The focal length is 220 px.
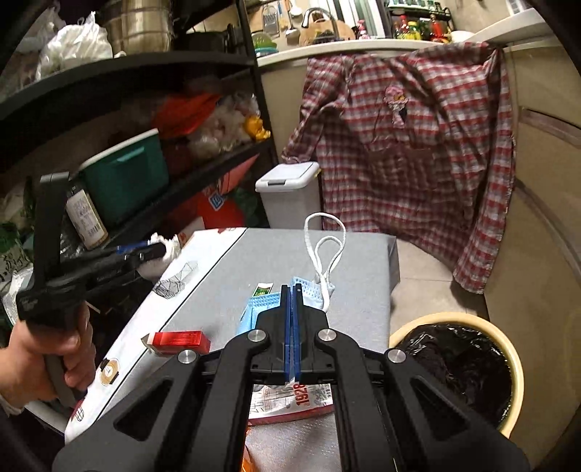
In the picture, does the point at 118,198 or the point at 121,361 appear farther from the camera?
the point at 118,198

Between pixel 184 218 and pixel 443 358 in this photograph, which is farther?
pixel 184 218

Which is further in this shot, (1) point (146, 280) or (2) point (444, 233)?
(2) point (444, 233)

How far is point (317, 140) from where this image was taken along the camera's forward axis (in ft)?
2.68

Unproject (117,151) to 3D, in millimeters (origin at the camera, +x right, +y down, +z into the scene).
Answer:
(-364, -183, 338)

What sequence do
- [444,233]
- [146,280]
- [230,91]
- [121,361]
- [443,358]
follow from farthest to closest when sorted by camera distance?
[230,91] > [444,233] > [146,280] > [121,361] > [443,358]

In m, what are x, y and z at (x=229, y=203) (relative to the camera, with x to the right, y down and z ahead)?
(-0.225, -0.130, 0.800)

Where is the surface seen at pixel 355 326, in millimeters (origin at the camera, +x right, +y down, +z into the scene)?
(95, 128, 297)

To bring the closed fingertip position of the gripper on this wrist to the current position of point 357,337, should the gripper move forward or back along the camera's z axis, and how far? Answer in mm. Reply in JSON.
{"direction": "forward", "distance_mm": 152}

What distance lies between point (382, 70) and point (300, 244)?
0.68 m

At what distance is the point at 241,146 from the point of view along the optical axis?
0.80m

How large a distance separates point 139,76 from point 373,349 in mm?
800

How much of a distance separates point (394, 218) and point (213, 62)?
894 millimetres

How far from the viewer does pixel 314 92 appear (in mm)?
702

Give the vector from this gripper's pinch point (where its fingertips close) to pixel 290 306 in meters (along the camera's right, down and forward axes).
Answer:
(-0.001, -0.004, -0.027)

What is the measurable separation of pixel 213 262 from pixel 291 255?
17.8 cm

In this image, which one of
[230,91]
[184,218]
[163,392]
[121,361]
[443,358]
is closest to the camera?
[163,392]

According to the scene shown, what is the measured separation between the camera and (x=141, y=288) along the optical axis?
1.569 feet

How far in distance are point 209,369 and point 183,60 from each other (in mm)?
675

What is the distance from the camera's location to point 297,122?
82.3 cm

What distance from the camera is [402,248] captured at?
861mm

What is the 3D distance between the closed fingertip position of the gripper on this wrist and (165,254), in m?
0.17

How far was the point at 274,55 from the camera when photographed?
67.0 centimetres

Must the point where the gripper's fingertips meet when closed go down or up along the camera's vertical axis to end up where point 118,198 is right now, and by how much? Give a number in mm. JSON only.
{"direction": "up", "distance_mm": 121}

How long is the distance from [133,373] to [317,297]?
0.36 meters

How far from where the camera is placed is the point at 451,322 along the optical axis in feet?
0.92

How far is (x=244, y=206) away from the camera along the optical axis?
0.95m
